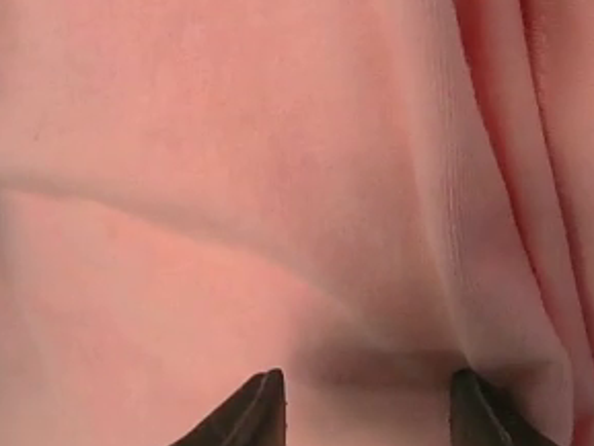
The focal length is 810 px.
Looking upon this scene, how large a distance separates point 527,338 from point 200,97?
0.253 ft

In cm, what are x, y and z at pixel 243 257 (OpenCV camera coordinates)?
(-1.0, 0.7, 16.5)

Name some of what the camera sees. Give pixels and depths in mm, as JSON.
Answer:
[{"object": "folded cloth", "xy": [214, 58], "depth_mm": 153}]

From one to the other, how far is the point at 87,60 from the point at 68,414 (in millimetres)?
104

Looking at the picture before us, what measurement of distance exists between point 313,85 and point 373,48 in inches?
0.55

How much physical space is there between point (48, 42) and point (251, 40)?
5.8cm

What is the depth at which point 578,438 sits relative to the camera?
12.0 centimetres

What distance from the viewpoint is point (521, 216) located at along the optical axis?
119mm

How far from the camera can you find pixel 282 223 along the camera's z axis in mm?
149

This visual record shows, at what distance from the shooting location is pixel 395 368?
148mm

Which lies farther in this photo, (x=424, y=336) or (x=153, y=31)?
(x=153, y=31)

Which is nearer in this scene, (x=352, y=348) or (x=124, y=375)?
(x=352, y=348)

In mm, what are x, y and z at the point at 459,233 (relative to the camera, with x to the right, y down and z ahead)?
(24, 2, 119)

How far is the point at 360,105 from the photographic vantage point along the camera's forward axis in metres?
0.133

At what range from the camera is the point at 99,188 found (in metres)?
0.186

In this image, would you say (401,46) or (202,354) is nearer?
(401,46)

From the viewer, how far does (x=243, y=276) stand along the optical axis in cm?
16.6

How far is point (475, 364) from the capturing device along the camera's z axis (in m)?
0.125
